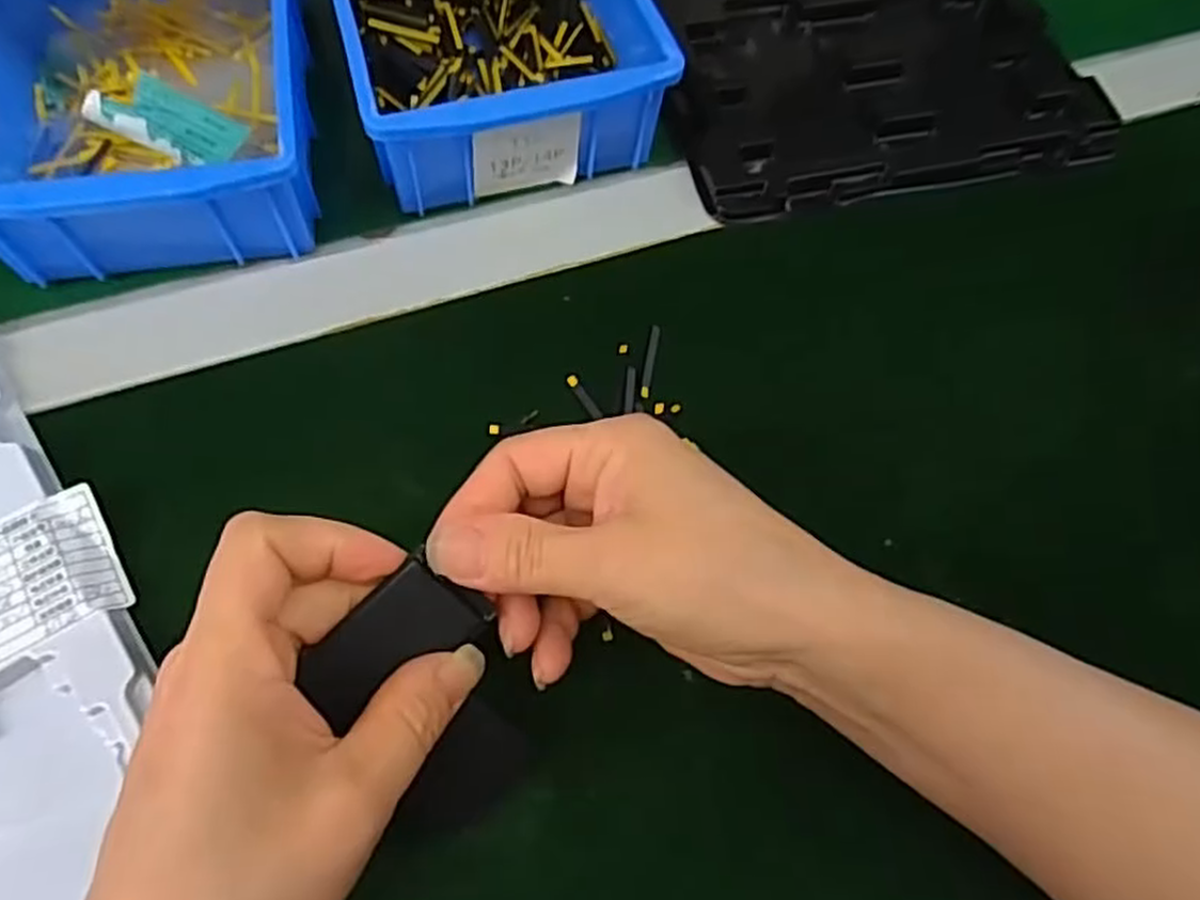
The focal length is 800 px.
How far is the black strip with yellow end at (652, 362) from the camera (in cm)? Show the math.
Opposite edges: (656, 325), (643, 398)
Actual size ≈ 3.1 cm
Size in the image = √((656 − 643)² + (398 − 325)²) = 74 px
Distance = focal length × actual size / size in the image = 800 × 3.1 / 74 = 33.5 cm
